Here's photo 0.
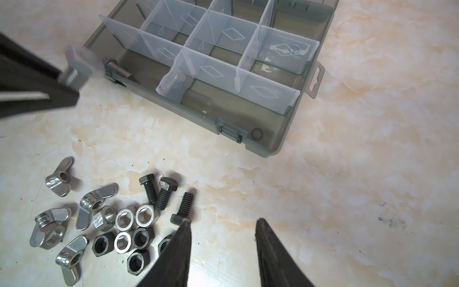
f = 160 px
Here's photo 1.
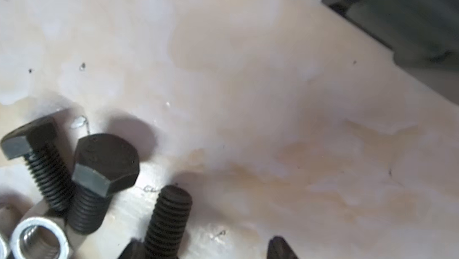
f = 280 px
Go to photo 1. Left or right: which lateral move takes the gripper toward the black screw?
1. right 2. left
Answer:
2.
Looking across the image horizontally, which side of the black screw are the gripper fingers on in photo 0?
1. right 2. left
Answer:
1.
